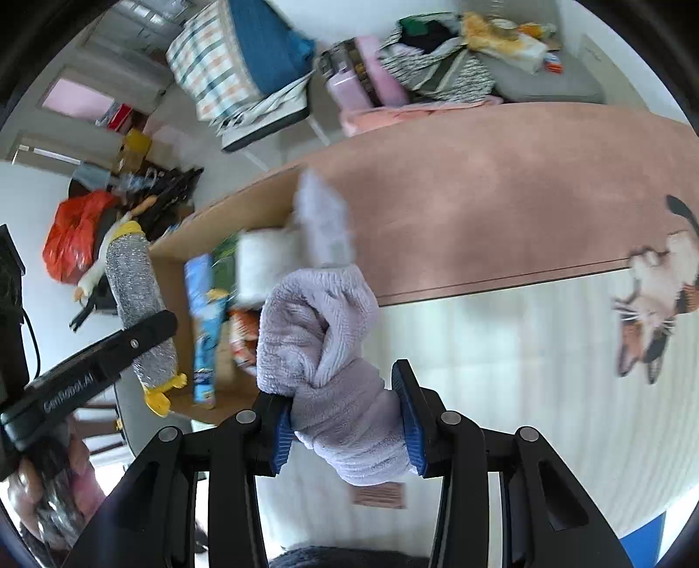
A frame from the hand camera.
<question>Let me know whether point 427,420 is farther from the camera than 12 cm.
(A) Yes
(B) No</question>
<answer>(B)</answer>
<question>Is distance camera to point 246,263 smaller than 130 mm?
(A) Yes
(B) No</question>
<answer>(B)</answer>
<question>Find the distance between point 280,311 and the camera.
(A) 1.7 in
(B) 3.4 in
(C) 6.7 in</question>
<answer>(B)</answer>
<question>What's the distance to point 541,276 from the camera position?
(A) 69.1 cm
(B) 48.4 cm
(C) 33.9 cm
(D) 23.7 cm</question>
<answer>(D)</answer>
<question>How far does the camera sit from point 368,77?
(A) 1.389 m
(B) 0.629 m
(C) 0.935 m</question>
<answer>(B)</answer>
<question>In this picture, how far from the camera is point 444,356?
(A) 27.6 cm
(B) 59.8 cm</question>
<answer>(A)</answer>
